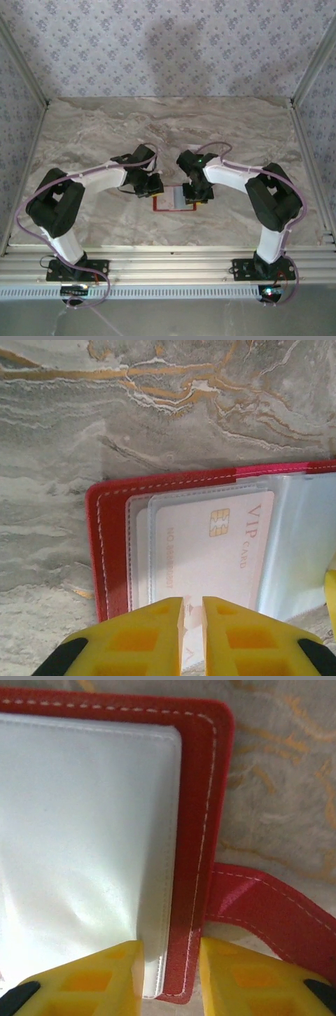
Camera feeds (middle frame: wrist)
wrist-cam end effector alignment to the pale credit card at (207, 543):
0.6cm to the right and 1.0cm up.
fingers to the pale credit card at (207, 543) forward along the gripper's pointing direction:
2.8cm.
